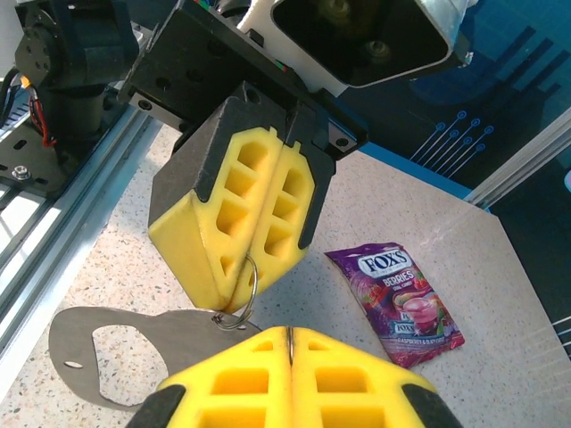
<question>Please report the distance between the lens and the purple packet near column 397, row 303. Answer in inches.</question>
<answer>16.3 inches</answer>
<question>Can you measure the purple packet near column 397, row 303 to the spot at column 247, row 342? Answer in inches.</question>
<answer>14.6 inches</answer>
<question>Would you say the spot at column 544, row 337 lies more than 10 inches from where the camera is?</question>
<answer>yes</answer>
<question>Need depth of the spot at column 95, row 242 from the camera. Answer in inches.</question>
<answer>12.9 inches</answer>
<question>Kindly provide the distance between the spot at column 426, row 296 and the spot at column 95, row 242. Answer in inches.</question>
<answer>15.1 inches</answer>
<question>Checking: how far is the spot at column 247, row 342 from my camera right now? Answer in inches.</question>
<answer>3.2 inches</answer>
<question>Who is nearer to the camera, the spot at column 37, row 117 or the spot at column 522, row 181?</question>
<answer>the spot at column 37, row 117</answer>
<question>Depth estimate for the spot at column 426, row 296, please. Answer in inches.</question>
<answer>17.4 inches</answer>
